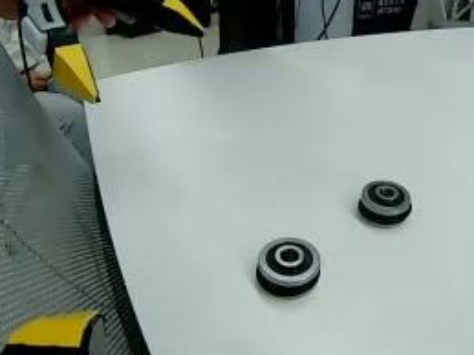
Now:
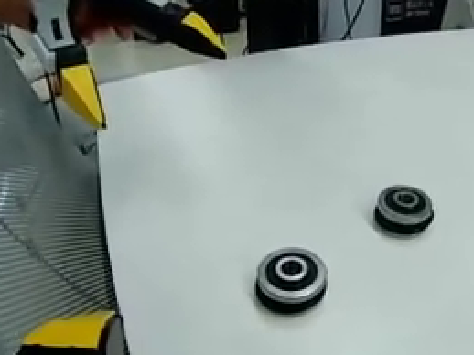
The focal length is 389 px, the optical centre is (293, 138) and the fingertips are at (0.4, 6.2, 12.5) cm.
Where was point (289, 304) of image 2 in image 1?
[288, 288]
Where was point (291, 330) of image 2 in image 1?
[291, 312]
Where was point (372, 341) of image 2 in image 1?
[363, 320]
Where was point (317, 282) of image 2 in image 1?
[312, 268]
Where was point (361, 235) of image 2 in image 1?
[346, 225]
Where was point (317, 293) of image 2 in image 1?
[312, 278]
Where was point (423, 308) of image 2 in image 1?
[407, 291]
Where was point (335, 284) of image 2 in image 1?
[327, 270]
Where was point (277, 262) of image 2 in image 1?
[276, 250]
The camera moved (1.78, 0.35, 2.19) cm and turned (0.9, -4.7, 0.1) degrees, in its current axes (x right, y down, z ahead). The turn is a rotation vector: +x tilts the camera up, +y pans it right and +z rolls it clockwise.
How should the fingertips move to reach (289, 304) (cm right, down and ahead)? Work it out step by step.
Same point in image 1: (288, 288)
Lens distortion: large, but it mostly cancels out here
With the camera's turn undone = (288, 288) rotated by (-0.9, 4.7, -0.1) degrees = (320, 295)
Shift in x = 320 - 289 = 31 px
Pixels from centre = 320 - 293 = 27 px
Depth = (focal length * move right - pixels from centre * move ahead) / shift = (389 * 1.78 - 27 * 2.19) / 31 = (692.42 - 59.13) / 31 = 633.29 / 31 = 20.4 cm
Right of the camera ≈ -0.2 cm
Down from the camera ≈ 9.3 cm
From the fingertips = (right, down, depth) - fingertips = (-0.2, 9.3, 20.4) - (0.4, 6.2, 12.5) = (-0.6, 3.1, 7.9) cm
If I closed now, would that point be between the fingertips? no
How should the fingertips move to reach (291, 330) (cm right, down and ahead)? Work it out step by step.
Same point in image 1: (291, 312)
Lens distortion: large, but it mostly cancels out here
With the camera's turn undone = (291, 312) rotated by (-0.9, 4.7, -0.1) degrees = (323, 320)
Shift in x = 323 - 291 = 32 px
Pixels from centre = 323 - 293 = 30 px
Depth = (focal length * move right - pixels from centre * move ahead) / shift = (389 * 1.78 - 30 * 2.19) / 32 = (692.42 - 65.7) / 32 = 626.72 / 32 = 19.6 cm
Right of the camera ≈ -0.1 cm
Down from the camera ≈ 10.6 cm
From the fingertips = (right, down, depth) - fingertips = (-0.1, 10.6, 19.6) - (0.4, 6.2, 12.5) = (-0.5, 4.4, 7.1) cm
If I closed now, would that point be between the fingertips? no
